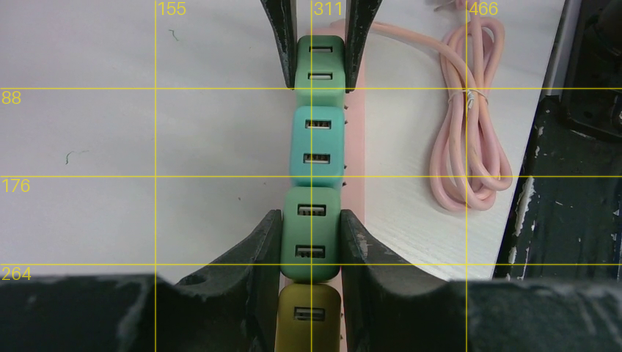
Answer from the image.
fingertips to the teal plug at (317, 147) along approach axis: 2.4 centimeters
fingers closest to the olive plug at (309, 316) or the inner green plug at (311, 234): the inner green plug
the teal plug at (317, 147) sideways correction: right by 0.3 centimeters
